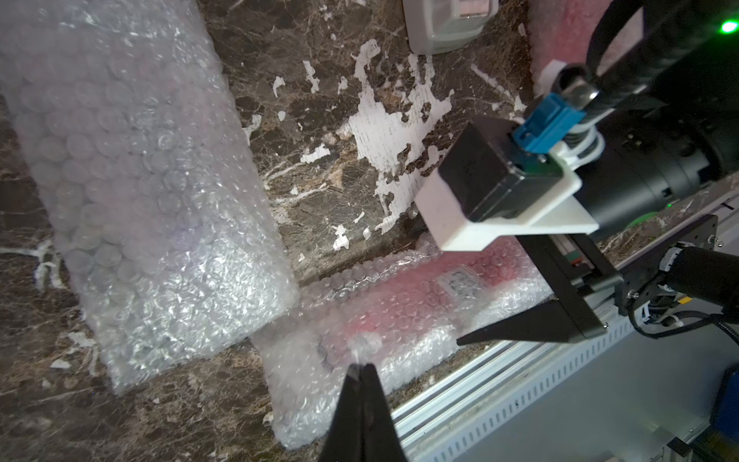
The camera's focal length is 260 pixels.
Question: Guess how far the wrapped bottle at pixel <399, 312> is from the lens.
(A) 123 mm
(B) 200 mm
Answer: (B) 200 mm

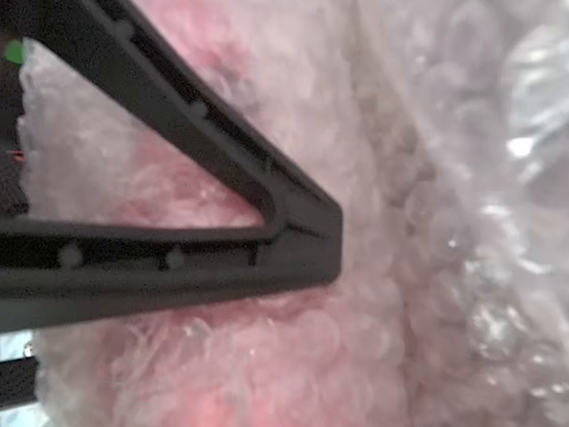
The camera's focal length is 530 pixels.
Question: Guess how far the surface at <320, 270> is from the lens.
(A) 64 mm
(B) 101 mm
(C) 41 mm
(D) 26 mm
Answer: (B) 101 mm

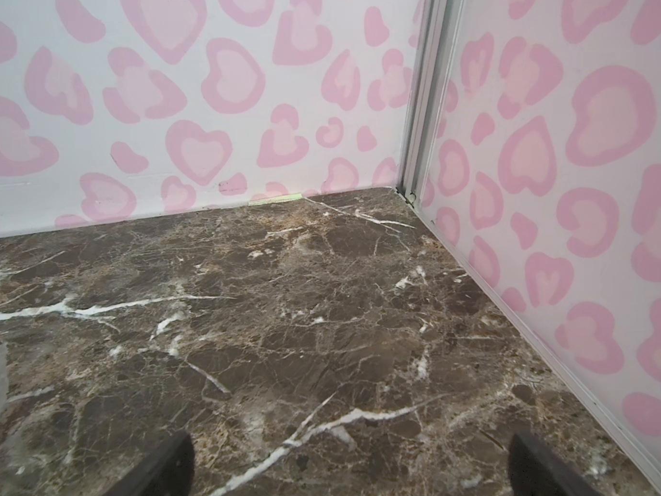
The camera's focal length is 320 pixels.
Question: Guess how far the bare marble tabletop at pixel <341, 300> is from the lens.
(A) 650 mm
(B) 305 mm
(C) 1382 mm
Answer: (B) 305 mm

